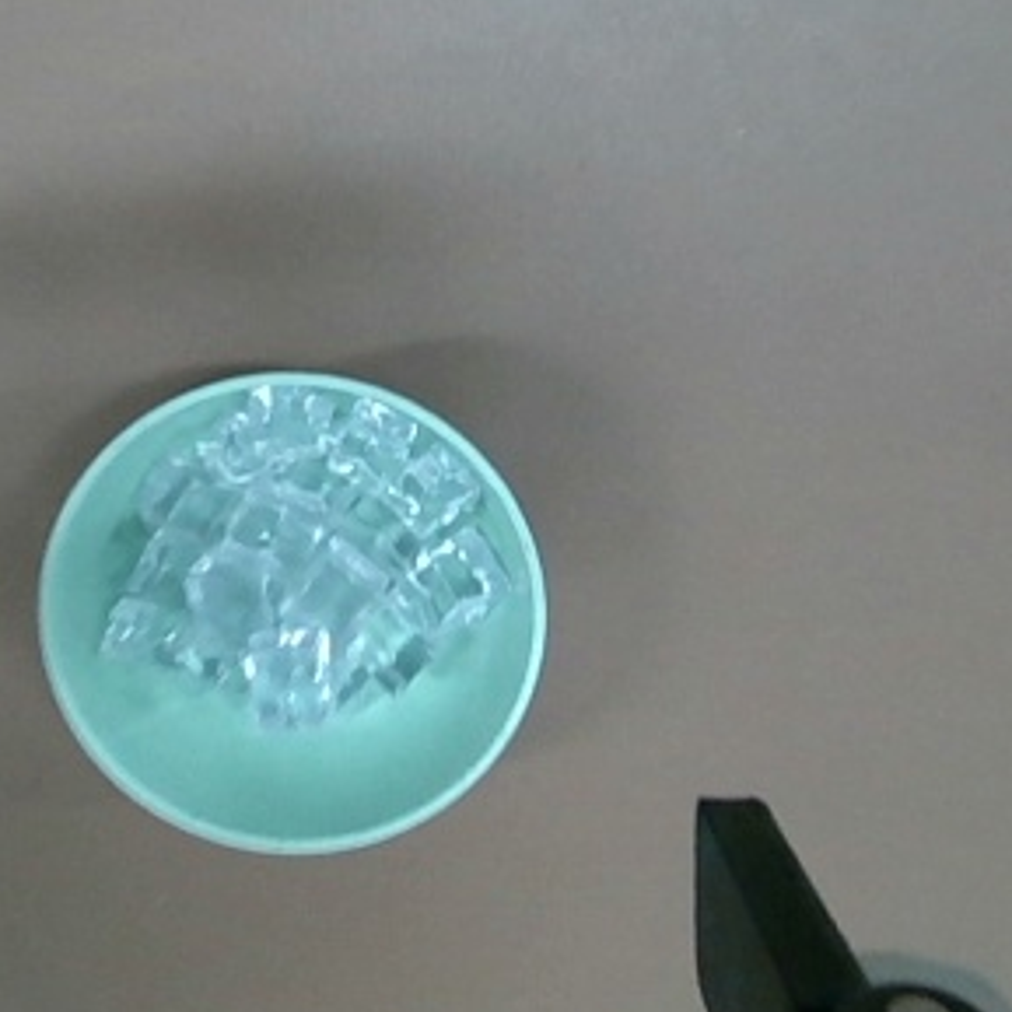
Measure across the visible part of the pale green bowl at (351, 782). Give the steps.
True span ≈ 13.2 cm
Opposite edges: (118, 438), (467, 787)
Span in pixels = √((467 - 118)² + (787 - 438)²) = 494 px
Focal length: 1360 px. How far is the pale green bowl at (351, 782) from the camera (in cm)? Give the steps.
Distance = focal length × true span / span in pixels = 1360 × 13.2 / 494 = 36.3 cm
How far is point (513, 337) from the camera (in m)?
0.397
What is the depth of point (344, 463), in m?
0.375
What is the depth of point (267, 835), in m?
0.372
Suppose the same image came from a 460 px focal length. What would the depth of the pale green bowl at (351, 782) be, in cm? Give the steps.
Distance = focal length × true span / span in pixels = 460 × 13.2 / 494 = 12.3 cm
